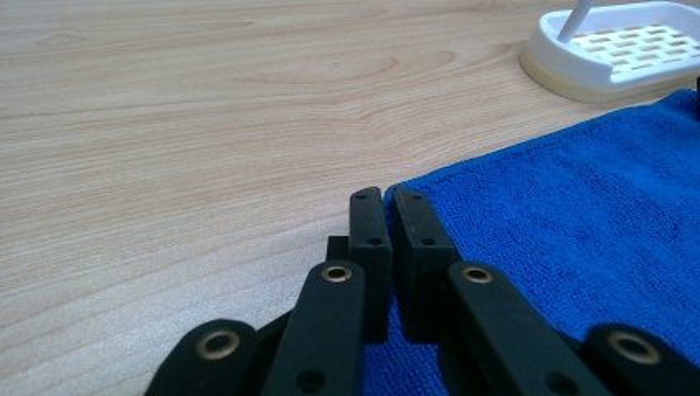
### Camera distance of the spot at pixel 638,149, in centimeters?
18.6 centimeters

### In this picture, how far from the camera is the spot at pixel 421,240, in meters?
0.080 meters

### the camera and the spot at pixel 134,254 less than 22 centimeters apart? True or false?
true

